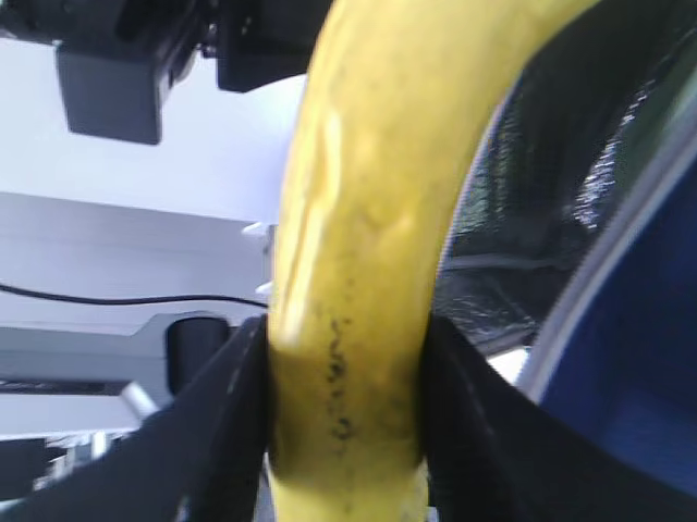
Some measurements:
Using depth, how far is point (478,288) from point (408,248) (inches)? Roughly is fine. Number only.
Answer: 7
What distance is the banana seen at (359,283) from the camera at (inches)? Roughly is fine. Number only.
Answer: 4
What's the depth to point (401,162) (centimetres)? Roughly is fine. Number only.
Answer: 9
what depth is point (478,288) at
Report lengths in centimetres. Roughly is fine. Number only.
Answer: 26
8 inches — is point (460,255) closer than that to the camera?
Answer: no
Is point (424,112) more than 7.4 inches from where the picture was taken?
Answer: no
